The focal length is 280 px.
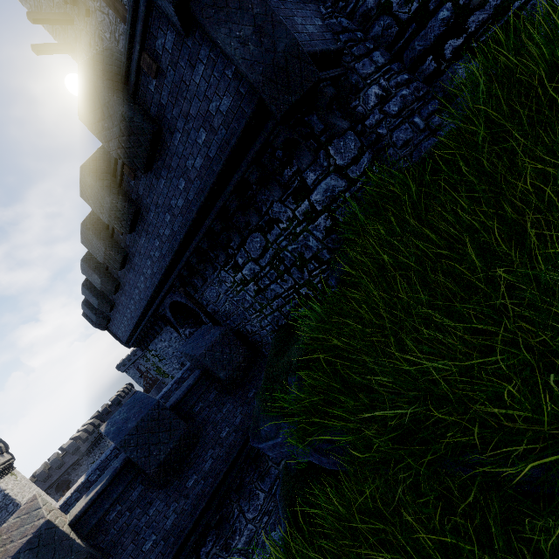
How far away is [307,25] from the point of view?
504cm

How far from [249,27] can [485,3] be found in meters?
4.25

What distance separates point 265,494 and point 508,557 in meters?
9.34

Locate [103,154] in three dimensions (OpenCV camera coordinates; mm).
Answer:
(-5229, -3724, 8305)

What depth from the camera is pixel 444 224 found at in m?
2.99

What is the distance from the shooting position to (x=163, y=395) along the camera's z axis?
12.0 m

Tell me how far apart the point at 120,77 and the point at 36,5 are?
12.8m

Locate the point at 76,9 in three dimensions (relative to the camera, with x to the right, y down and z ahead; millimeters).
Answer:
(-8344, -11108, 11484)

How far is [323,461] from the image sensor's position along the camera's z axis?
383cm

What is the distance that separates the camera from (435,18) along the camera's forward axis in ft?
17.4

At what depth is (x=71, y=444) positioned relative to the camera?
4591cm

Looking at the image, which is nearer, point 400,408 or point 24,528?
point 400,408

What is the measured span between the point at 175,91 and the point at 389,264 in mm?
5085

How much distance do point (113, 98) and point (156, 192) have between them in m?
2.27

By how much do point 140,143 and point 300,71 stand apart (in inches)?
152

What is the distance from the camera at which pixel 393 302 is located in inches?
119

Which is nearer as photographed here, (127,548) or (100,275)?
(127,548)

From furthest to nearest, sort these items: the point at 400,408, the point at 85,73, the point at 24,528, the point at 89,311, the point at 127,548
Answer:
the point at 89,311 → the point at 127,548 → the point at 24,528 → the point at 85,73 → the point at 400,408

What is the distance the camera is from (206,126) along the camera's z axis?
5.42 m

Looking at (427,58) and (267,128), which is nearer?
(267,128)

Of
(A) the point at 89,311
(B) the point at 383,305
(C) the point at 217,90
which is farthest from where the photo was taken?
(A) the point at 89,311

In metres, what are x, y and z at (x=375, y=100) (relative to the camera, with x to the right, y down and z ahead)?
(1.90, -3.55, 5.55)

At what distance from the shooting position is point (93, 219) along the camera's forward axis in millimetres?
10359
